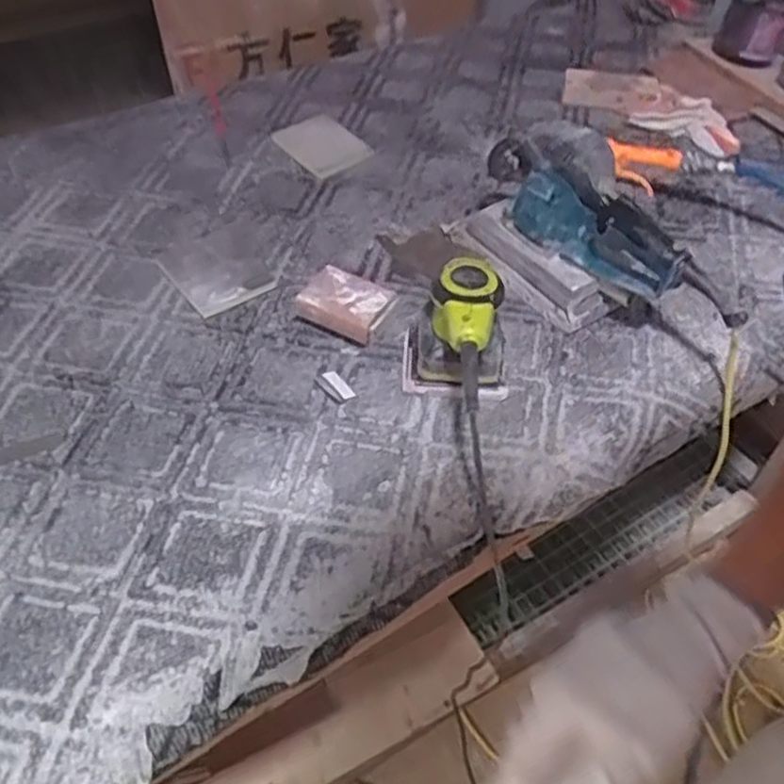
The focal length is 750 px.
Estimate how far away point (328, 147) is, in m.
1.134
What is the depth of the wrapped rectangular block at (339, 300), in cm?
89.8
